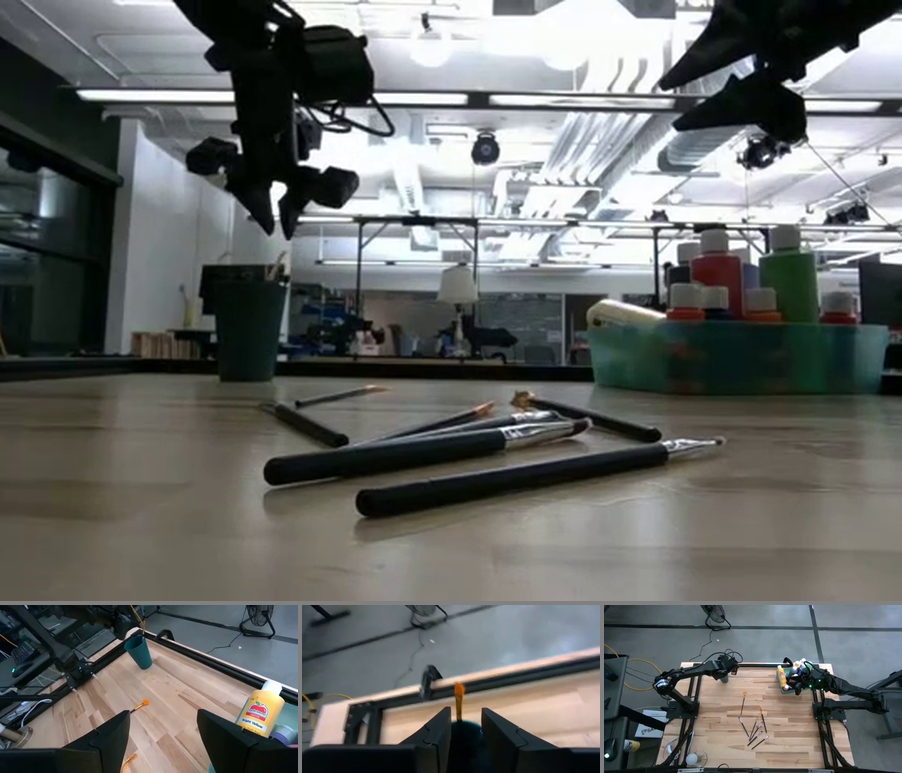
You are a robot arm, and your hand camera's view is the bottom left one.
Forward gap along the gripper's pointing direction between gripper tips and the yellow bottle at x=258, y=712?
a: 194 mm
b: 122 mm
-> b
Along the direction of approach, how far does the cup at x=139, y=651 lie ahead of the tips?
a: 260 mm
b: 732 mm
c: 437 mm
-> c
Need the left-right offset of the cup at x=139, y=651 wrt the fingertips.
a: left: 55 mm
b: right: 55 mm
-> a
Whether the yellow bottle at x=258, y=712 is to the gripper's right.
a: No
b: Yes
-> b
